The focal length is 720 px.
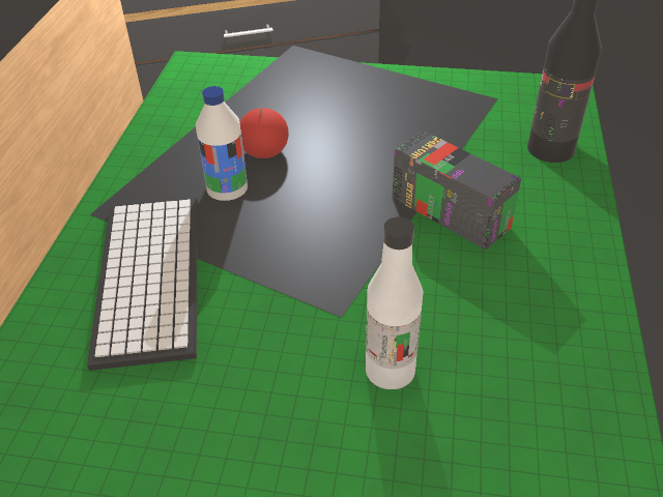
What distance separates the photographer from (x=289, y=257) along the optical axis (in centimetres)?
101.7

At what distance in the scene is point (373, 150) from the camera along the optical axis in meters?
1.20

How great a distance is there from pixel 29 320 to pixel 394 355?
1.584 feet

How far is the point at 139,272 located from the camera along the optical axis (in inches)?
38.42

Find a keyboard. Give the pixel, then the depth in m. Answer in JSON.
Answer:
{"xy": [147, 286], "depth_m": 0.957}

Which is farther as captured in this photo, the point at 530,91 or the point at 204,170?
the point at 530,91

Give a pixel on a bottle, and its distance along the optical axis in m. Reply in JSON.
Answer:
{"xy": [394, 310], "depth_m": 0.757}

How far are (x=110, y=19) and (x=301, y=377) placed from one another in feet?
2.85

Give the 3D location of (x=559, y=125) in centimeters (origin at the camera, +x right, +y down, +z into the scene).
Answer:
(35.3, -18.9, 111.6)

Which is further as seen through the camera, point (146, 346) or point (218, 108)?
point (218, 108)

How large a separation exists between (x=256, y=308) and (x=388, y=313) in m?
0.25

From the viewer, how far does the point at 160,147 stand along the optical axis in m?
1.22

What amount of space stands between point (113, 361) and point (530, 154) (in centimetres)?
72.5

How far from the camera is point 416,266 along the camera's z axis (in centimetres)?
100.0

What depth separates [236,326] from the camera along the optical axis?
3.043 ft

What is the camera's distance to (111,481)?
774 millimetres

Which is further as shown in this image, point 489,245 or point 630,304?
point 489,245

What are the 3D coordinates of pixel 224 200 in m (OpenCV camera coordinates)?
(-0.164, -0.074, 1.109)

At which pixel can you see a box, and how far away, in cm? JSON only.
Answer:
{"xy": [455, 188], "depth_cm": 99.7}

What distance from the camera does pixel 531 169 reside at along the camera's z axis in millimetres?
1153
